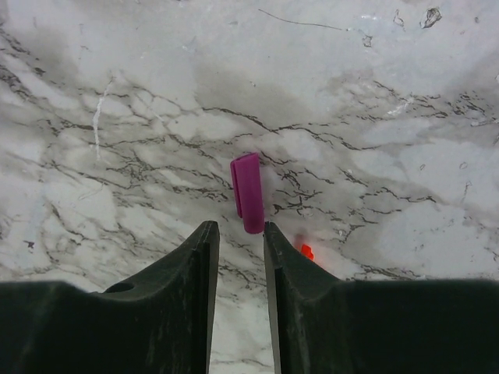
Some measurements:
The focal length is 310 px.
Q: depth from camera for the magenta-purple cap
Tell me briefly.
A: The camera is separated from the magenta-purple cap by 5.9 inches.
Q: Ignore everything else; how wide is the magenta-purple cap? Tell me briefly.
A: The magenta-purple cap has a width of 0.6 inches.
